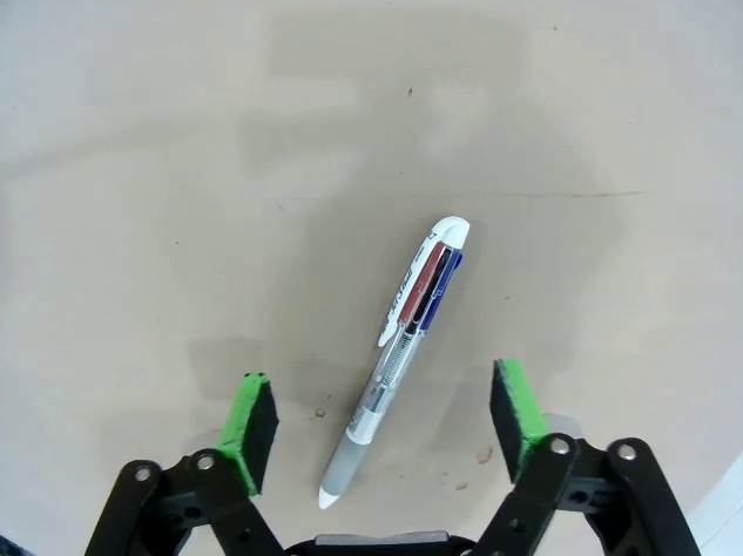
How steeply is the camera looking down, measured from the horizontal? 66°
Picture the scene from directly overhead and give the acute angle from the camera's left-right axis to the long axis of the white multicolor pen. 71°
